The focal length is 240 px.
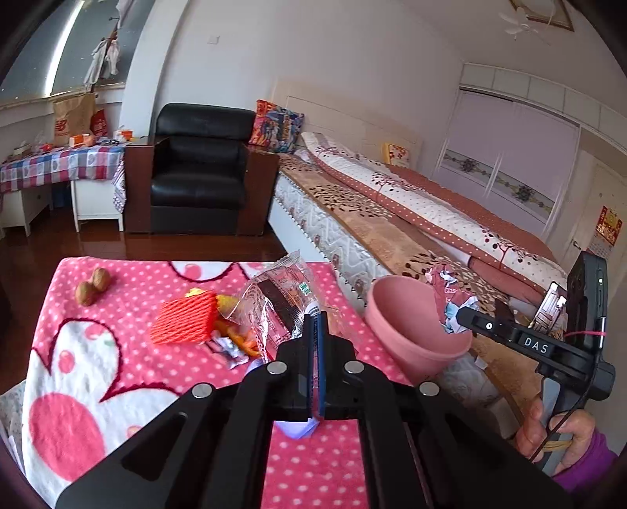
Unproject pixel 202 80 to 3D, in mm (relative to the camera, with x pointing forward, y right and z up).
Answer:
(1333, -863, 1371)

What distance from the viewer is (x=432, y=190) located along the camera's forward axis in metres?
1.604

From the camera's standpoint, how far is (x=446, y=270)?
0.232 meters

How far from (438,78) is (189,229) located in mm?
3115

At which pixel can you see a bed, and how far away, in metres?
[412, 219], 0.873 metres

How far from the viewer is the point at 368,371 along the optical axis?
0.248 ft

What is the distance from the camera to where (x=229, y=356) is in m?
0.253

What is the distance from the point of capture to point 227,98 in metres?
1.499

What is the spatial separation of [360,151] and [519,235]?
5.194ft

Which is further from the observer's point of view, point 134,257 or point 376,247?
point 134,257

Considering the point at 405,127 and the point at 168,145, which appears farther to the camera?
the point at 405,127

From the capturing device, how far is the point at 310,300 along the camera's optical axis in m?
0.143

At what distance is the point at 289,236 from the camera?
4.143ft

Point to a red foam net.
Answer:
(183, 323)

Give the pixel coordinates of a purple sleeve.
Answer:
(589, 464)

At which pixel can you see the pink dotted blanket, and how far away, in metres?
(117, 352), 0.199 metres

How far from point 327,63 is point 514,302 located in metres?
2.165

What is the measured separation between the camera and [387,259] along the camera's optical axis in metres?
0.666

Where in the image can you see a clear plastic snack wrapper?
(276, 302)

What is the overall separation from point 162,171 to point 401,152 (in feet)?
7.101

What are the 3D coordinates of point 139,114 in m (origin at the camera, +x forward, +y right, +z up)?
(1.193, -1.304, 1.069)

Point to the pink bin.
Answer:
[408, 333]

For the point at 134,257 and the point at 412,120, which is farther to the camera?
the point at 412,120
